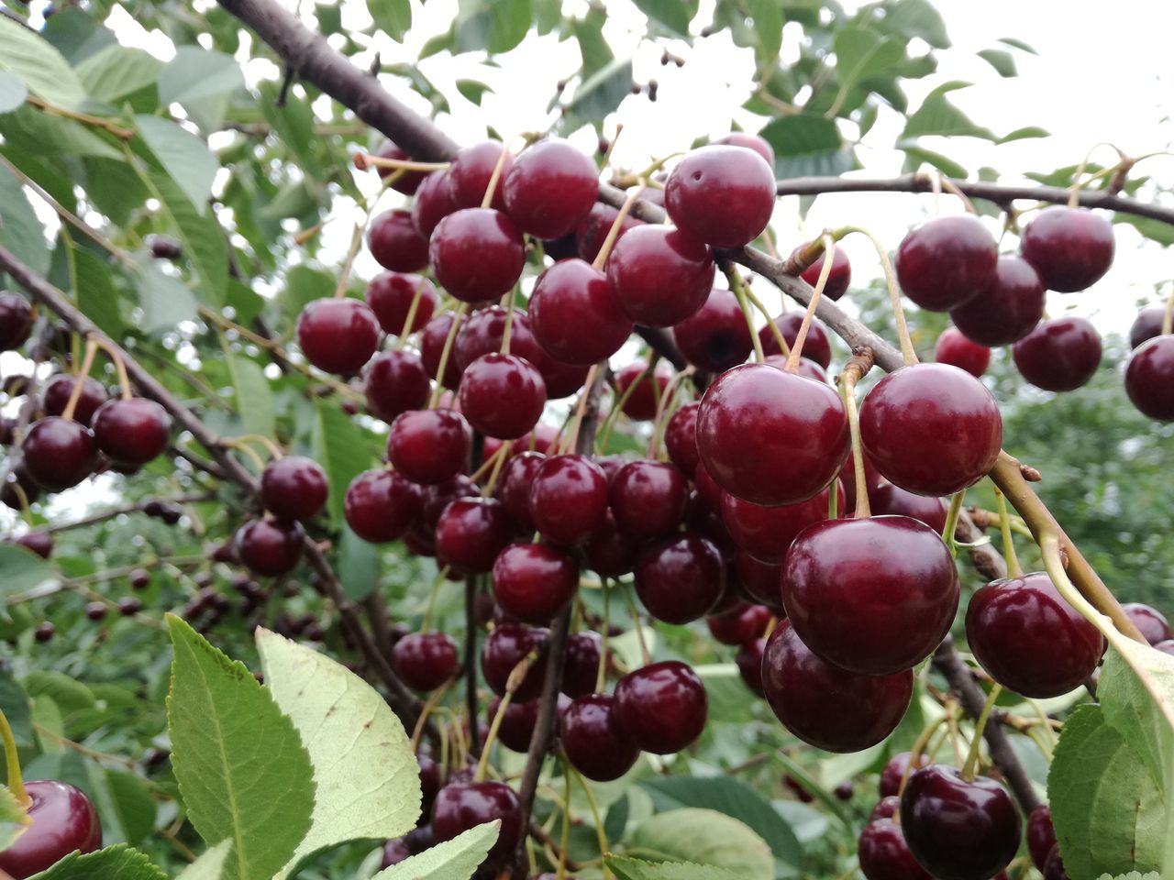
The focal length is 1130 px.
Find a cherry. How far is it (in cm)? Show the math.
Location: (771, 434)
Endpoints: (697, 412), (847, 456)
Size in the image = √((847 - 697)² + (456 - 412)²) = 156 px
Physical size ≈ 2.0 cm
Distance = focal length · physical size / size in the image = 1130 · 2.0 / 156 = 14.5 cm
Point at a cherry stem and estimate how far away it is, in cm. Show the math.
Location: (812, 305)
Endpoints: (789, 372), (834, 238)
Size in the image = √((834 - 789)² + (372 - 238)²) = 141 px
Physical size ≈ 1.9 cm
Distance = focal length · physical size / size in the image = 1130 · 1.9 / 141 = 15.2 cm
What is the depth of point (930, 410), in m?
0.14
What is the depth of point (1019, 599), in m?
0.15
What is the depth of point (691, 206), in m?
0.18
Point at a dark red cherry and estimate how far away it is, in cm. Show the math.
Location: (871, 591)
Endpoints: (782, 582), (956, 601)
Size in the image = √((956 - 782)² + (601 - 582)²) = 175 px
Physical size ≈ 2.2 cm
Distance = focal length · physical size / size in the image = 1130 · 2.2 / 175 = 14.2 cm
